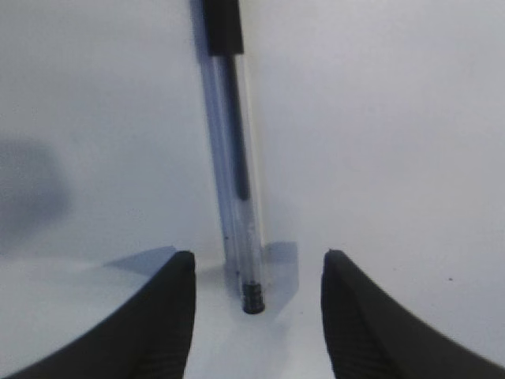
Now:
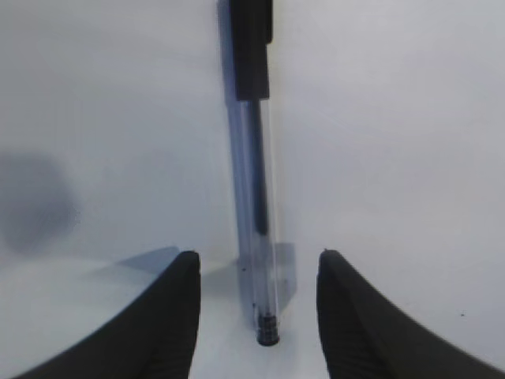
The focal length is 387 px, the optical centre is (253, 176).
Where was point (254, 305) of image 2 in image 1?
[238, 273]
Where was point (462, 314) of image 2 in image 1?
[450, 279]
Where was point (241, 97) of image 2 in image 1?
[213, 51]
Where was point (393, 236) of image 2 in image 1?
[378, 199]
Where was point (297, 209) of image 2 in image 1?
[279, 174]
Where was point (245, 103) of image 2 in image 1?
[218, 59]
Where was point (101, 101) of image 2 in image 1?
[62, 61]
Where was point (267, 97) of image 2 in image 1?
[241, 53]
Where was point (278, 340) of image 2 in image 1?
[263, 308]
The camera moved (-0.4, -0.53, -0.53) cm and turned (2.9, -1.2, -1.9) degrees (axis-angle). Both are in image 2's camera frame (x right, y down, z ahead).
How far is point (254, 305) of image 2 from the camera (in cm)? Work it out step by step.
Match in image 1: (238, 273)
Lens distortion: small
Corrected for the turn = (238, 273) rotated by (-2.9, 1.2, 1.9) degrees = (242, 294)
Disparity in x = 242 - 254 = -12 px
Pixels from centre = 242 - 253 = -11 px
Depth = (focal length * move right - pixels from centre * move ahead) / disparity = (387 * (-0.4) - (-11) * (-0.53)) / (-12) = (-154.8 - 5.83) / (-12) = -160.63 / (-12) = 13.4 cm
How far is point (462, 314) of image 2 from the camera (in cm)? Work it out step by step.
Match in image 1: (450, 279)
Lens distortion: small
Corrected for the turn = (450, 279) rotated by (-2.9, 1.2, 1.9) degrees = (460, 308)
Disparity in y = 308 - 314 = -6 px, too small to triangulate
Depth by eye ~ 15.4 cm
